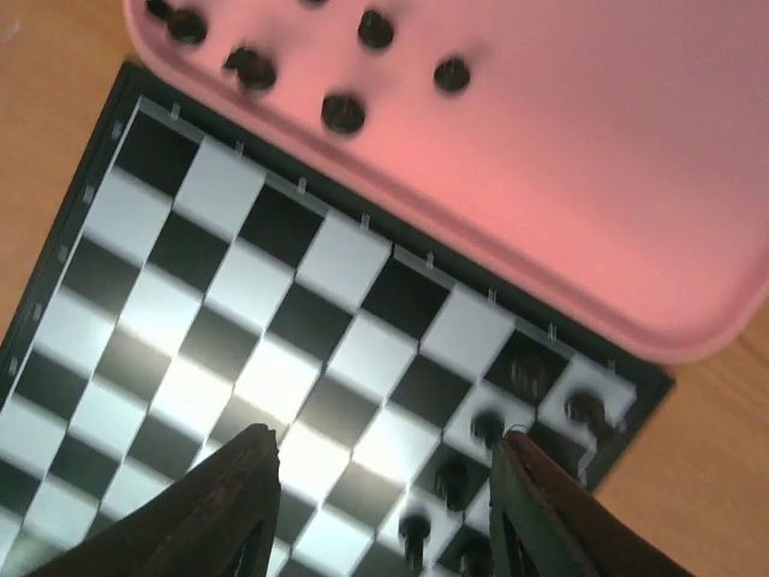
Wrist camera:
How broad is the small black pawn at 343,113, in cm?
1.9
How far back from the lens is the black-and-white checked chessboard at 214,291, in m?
0.215
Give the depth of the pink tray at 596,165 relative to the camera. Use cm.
20.9
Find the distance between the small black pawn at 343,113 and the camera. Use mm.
203
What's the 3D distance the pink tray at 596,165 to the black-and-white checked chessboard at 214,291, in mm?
182
